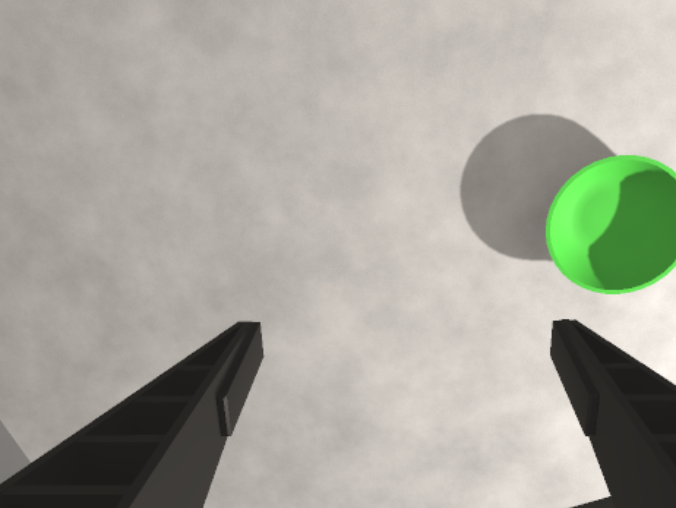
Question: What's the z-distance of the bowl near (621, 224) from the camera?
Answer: The bowl near (621, 224) sits about 42.5 cm away.

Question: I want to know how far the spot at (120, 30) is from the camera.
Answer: 43.5 cm, roughly.

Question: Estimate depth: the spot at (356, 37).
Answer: Roughly 41.3 cm from the viewpoint.

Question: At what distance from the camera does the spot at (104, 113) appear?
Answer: 45.7 cm, roughly.

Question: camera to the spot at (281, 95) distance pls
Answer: Estimated at 43.4 cm.

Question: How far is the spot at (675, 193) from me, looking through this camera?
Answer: It's roughly 39.8 cm from the lens.

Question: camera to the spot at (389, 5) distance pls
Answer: Estimated at 40.3 cm.

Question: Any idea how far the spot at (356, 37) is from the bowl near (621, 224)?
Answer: Roughly 22.4 cm.

